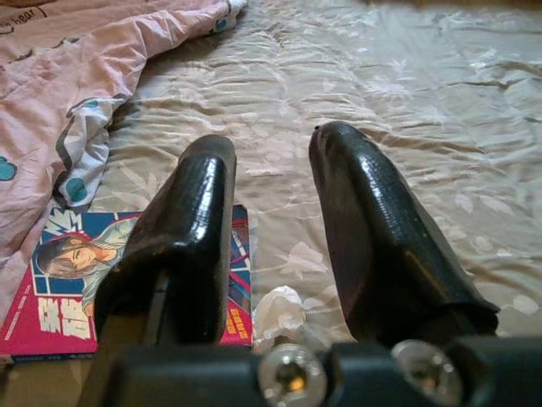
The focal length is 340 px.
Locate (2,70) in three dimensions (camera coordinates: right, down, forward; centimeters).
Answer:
(-36.9, -18.1, 46.9)

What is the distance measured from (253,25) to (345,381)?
0.826 m

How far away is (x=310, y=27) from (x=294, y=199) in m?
0.547

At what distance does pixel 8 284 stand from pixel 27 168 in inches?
5.41

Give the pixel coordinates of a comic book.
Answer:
(94, 284)

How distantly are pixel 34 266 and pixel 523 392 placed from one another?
1.171 feet

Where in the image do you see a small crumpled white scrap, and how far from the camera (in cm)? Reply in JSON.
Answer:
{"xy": [279, 309], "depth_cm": 27.8}

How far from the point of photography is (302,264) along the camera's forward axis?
1.133 feet

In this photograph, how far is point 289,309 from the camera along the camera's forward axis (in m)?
0.268

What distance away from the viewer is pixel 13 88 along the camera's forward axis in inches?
17.86

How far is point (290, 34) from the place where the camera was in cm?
74.6

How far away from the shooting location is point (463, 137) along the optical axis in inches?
20.39

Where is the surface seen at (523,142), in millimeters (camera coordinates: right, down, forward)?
(392, -90, 515)

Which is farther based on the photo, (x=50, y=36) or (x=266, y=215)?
(x=50, y=36)

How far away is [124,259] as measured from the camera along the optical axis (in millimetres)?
71

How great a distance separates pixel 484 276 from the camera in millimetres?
351

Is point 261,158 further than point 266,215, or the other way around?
point 261,158

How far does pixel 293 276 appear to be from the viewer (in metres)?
0.334

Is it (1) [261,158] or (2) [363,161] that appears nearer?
(2) [363,161]
